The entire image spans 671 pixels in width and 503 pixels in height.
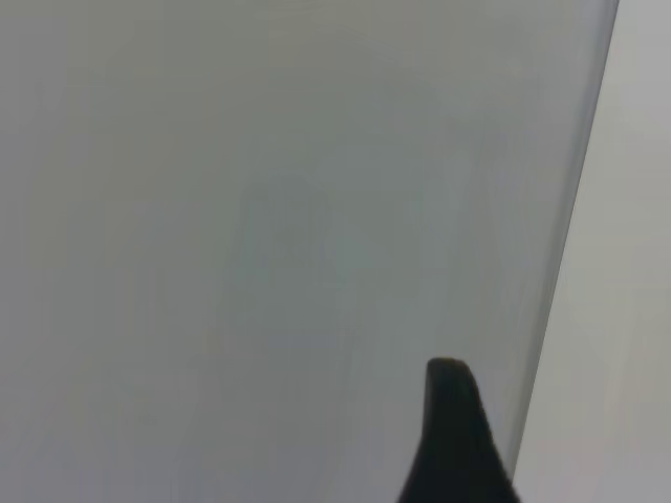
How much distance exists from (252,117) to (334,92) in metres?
0.06

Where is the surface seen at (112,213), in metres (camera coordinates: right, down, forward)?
(-0.124, -0.025, 0.348)

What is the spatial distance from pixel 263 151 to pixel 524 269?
258 mm

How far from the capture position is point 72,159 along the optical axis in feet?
1.10

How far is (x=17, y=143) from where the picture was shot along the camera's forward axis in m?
0.32

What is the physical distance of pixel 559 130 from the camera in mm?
545

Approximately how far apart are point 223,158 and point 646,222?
0.36 metres

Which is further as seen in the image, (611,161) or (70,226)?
(611,161)

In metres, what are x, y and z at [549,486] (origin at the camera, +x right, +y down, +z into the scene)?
(0.172, 0.189, 0.538)

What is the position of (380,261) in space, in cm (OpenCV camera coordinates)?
(2.6, 0.2, 44.5)

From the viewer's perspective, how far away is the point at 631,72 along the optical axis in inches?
22.76

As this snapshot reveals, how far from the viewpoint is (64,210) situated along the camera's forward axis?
33.6 cm

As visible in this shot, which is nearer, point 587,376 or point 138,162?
point 138,162

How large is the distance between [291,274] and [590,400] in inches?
11.44

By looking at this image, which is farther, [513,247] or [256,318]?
[513,247]

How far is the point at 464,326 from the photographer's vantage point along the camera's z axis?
500mm

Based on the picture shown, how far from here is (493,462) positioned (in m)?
0.09

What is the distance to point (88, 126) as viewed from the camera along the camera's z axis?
338 mm

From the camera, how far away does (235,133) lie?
0.38 meters

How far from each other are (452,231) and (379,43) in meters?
0.15

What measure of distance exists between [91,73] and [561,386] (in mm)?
438
